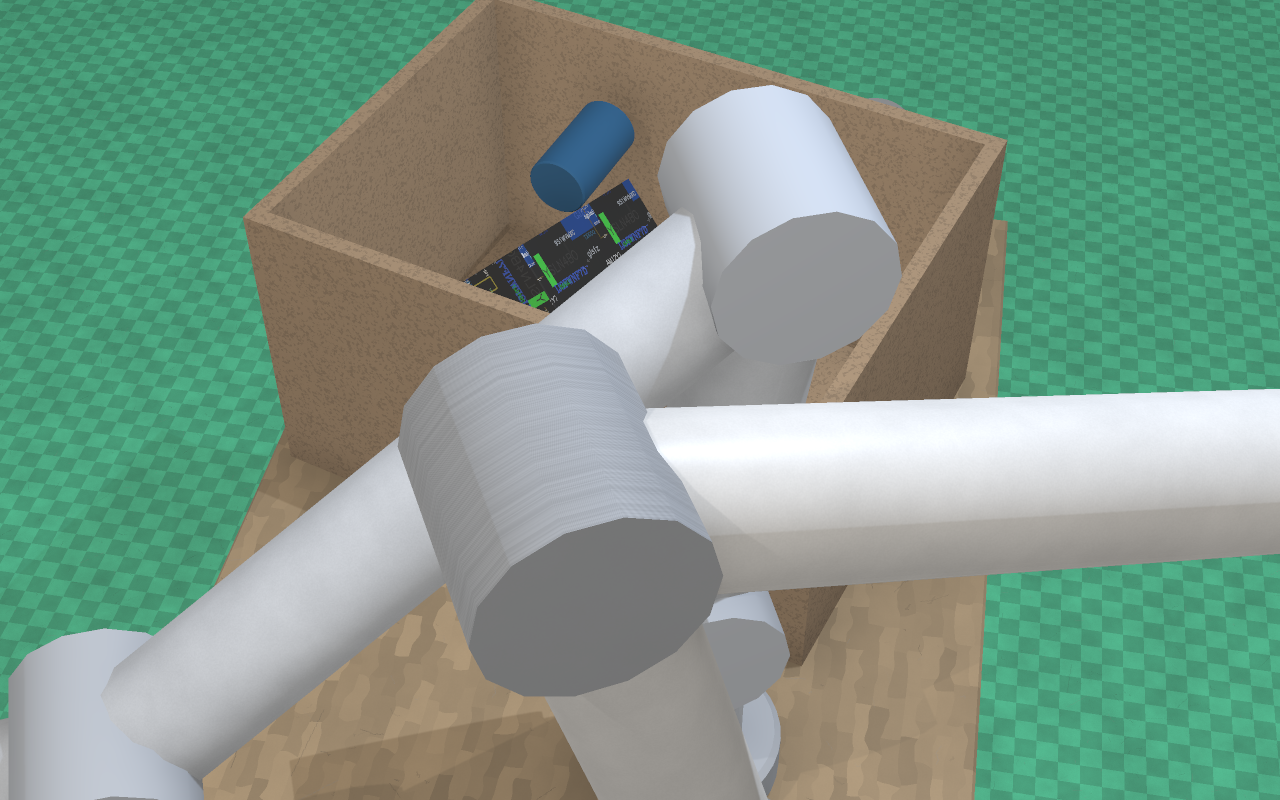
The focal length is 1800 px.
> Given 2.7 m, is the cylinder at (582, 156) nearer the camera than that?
yes
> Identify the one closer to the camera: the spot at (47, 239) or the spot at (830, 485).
the spot at (830, 485)
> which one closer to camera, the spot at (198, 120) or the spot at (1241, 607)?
the spot at (1241, 607)
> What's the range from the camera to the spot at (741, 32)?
2.95 m
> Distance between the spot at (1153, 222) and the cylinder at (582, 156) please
1.56 m
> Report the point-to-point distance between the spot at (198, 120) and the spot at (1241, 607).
1.69 m
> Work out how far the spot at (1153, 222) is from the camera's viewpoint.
2.60 m
